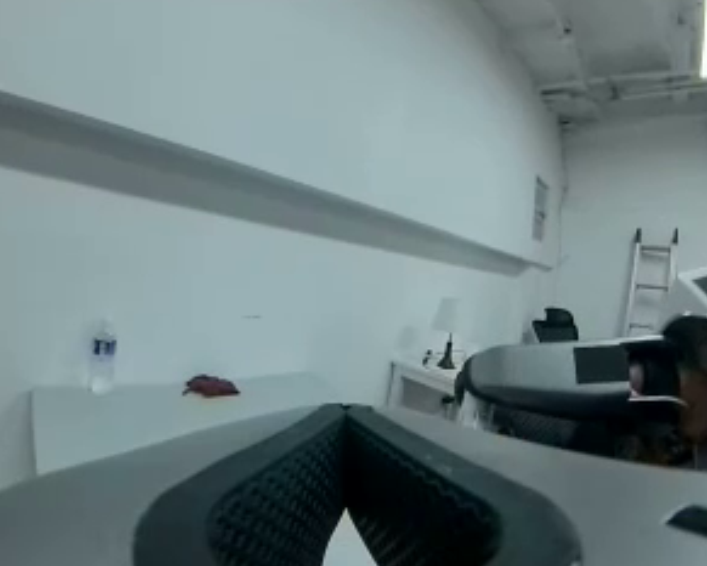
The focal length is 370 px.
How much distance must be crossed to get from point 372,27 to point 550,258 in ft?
9.15

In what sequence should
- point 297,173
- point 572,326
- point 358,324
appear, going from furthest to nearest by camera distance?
point 572,326
point 358,324
point 297,173

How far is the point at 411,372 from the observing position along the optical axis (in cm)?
175.0

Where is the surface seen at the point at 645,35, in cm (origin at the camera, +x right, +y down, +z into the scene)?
(222.3, -175.3, 195.5)

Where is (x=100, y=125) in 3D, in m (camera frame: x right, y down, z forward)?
(-0.581, -0.349, 0.681)

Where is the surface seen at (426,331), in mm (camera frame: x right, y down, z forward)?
(398, 269, 2005)

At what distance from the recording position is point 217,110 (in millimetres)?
848

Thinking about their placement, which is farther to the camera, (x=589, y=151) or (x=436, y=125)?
(x=589, y=151)

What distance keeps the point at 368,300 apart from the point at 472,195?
87.7cm

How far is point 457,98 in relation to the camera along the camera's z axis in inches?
68.44

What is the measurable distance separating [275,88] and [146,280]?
0.67m

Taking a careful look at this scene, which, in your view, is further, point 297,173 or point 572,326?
point 572,326

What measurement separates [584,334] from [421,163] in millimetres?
2682

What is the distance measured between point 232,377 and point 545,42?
286.1cm

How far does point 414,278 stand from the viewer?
1849mm

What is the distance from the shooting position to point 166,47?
0.71 metres

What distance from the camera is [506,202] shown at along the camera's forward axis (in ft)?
7.55

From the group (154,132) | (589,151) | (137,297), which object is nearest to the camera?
(154,132)

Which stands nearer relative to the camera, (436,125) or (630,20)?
(436,125)

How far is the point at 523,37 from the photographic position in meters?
2.13

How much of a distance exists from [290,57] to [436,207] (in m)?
0.96

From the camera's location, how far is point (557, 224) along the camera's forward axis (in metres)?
3.35

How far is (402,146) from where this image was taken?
1436 mm
